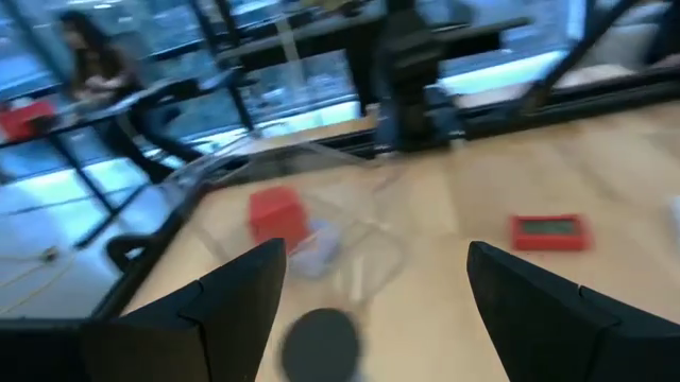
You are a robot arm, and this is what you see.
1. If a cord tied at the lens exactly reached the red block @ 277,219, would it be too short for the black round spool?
no
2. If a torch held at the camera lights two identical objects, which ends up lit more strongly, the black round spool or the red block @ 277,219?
the black round spool
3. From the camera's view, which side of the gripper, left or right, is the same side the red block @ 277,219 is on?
left
